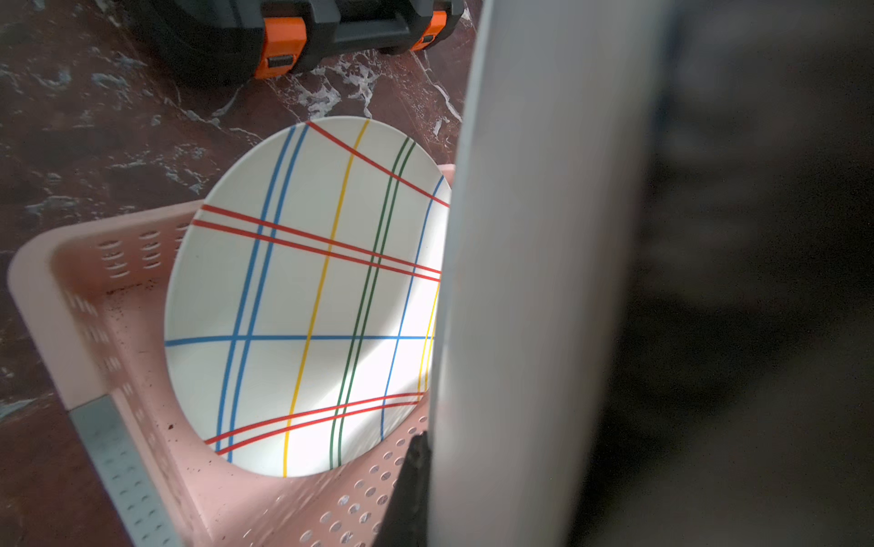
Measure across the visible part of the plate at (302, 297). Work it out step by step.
True span ≈ 22.4 cm
Opposite edges: (282, 476), (322, 119)
Span in the image = sqrt((322 - 282)^2 + (476 - 119)^2) = 359 px
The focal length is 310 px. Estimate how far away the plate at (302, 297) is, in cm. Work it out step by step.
Distance from the camera = focal length * true span / span in the image = 310 * 22.4 / 359 = 19.3 cm
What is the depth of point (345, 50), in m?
0.31
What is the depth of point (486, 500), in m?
0.07
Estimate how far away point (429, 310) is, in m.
0.32
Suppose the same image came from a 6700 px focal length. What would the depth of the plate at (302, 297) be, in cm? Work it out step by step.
Distance from the camera = focal length * true span / span in the image = 6700 * 22.4 / 359 = 418.1 cm
